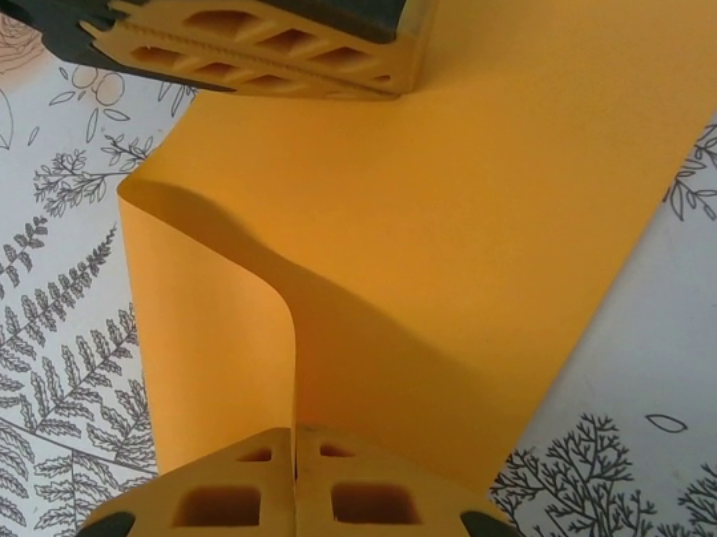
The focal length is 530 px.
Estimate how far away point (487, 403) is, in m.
0.095
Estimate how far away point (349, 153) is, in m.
0.110
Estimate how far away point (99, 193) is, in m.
0.132
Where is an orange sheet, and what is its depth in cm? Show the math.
Pixel: (443, 231)
Edges: (123, 217), (649, 217)
Apparent size = 649 − 123 = 526 px
Physical size ≈ 10.8 cm
Distance from the camera = focal length × physical size / apparent size = 530 × 10.8 / 526 = 10.9 cm
